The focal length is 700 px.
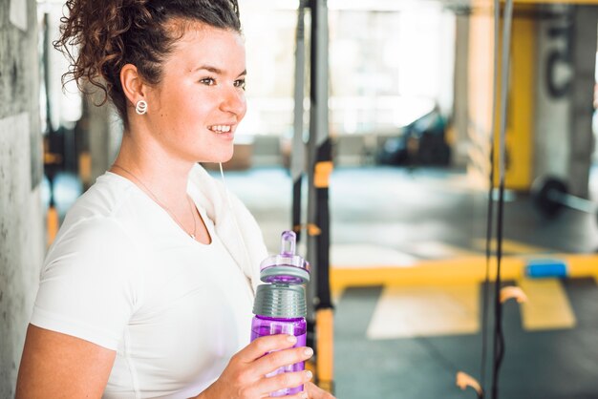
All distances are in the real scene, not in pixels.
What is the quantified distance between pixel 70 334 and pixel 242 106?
41cm

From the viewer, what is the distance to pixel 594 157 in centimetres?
1441

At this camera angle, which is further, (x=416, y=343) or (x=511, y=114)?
(x=511, y=114)

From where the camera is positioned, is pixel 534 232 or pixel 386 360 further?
pixel 534 232

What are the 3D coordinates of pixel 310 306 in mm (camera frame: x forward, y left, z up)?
(1896, -32, -290)

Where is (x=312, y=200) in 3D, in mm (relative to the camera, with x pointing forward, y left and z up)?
(1925, -38, -4)

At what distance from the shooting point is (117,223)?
0.89 meters

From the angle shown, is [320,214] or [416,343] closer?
[320,214]

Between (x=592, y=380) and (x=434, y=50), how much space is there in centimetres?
1258

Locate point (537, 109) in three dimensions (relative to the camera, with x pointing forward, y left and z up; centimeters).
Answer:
(935, -317, 120)

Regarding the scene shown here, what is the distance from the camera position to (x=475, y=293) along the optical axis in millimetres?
4527

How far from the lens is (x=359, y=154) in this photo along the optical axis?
13.9 meters

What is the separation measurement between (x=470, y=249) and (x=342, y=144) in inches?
308

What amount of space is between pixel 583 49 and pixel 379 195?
3129 millimetres

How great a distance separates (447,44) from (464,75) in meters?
1.36

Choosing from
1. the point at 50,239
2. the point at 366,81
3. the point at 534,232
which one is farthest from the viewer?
the point at 366,81

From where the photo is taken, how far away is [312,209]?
193 centimetres

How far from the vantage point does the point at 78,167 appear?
952 cm

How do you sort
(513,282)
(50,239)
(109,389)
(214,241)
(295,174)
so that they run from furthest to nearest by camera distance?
(513,282)
(50,239)
(295,174)
(214,241)
(109,389)

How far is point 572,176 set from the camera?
339 inches

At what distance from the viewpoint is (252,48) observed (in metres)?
13.8

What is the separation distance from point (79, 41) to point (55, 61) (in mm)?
397

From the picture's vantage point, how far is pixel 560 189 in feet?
25.5
